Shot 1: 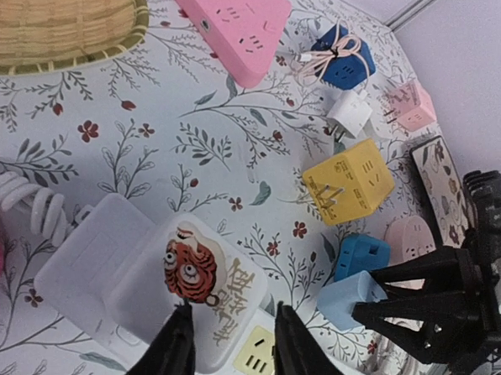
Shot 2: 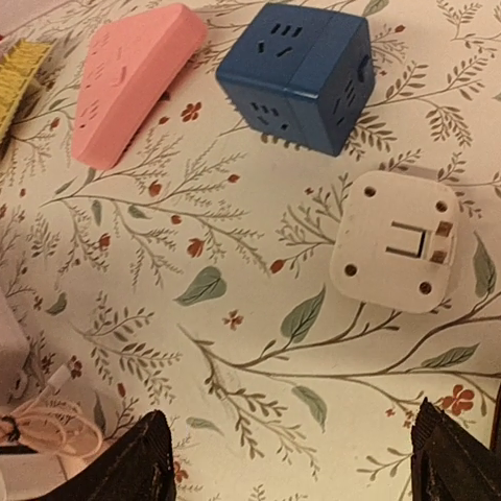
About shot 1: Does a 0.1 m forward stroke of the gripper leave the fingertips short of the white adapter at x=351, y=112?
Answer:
yes
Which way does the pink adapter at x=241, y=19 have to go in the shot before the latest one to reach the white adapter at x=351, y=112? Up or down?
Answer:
down
